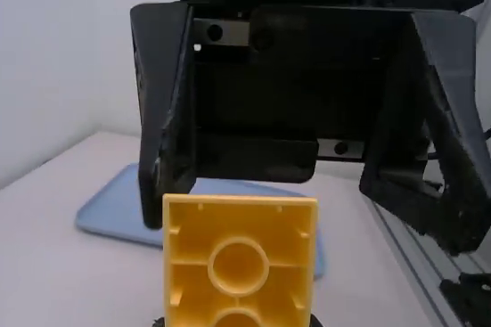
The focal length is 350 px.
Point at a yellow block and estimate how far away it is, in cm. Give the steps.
Position in the image: (237, 295)
Opposite edges: (164, 297), (311, 301)
Span in pixels = √((311 - 164)² + (301 - 297)²) = 147 px
True span ≈ 3.2 cm
Depth = focal length × true span / span in pixels = 350 × 3.2 / 147 = 7.6 cm
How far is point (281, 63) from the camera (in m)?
0.130
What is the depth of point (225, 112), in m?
0.147
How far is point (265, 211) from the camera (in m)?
0.077
